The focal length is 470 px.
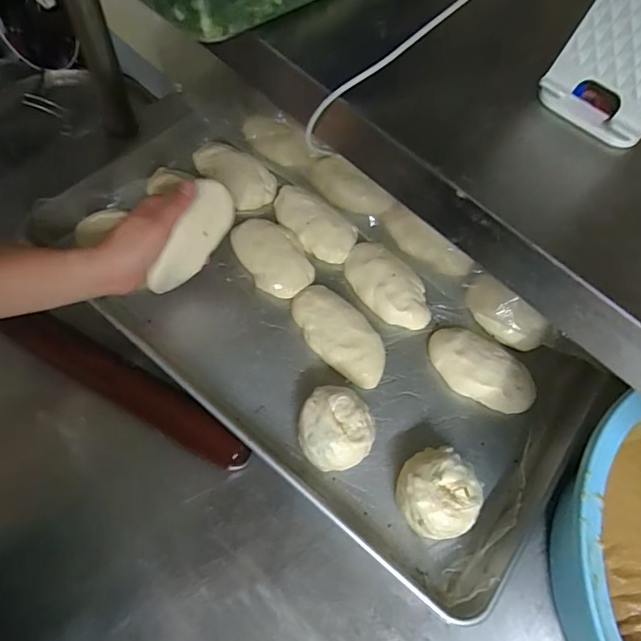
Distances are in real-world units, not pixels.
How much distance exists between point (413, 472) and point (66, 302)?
1.158 feet

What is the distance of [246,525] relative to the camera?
0.447m

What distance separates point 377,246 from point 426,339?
128mm

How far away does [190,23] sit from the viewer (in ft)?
0.963

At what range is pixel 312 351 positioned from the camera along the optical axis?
1.724 feet

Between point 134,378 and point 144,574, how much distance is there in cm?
17.7

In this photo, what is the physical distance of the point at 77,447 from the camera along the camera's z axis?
1.522 feet

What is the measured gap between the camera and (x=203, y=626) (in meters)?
0.409

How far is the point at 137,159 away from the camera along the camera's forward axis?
22.76 inches

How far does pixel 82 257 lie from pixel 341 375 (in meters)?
0.279

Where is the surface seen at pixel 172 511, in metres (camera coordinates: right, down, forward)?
(-0.139, 0.180, 0.445)

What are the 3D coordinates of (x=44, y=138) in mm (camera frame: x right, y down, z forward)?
(-722, -476, 1208)

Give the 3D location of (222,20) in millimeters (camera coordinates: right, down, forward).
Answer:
(-62, -188, 289)

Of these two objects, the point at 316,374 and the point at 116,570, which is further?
the point at 316,374

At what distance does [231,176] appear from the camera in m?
0.599

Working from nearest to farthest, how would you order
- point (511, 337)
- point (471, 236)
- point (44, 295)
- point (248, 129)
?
point (471, 236), point (44, 295), point (511, 337), point (248, 129)

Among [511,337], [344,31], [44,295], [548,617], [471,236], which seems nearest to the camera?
[471,236]

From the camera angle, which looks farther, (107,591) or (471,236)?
(107,591)

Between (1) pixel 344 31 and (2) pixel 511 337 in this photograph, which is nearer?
(1) pixel 344 31

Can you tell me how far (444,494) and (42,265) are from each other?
39.8 cm

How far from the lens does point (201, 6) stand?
0.280 meters

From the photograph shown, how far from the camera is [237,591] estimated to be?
42.3 cm

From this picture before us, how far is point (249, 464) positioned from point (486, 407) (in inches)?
10.24
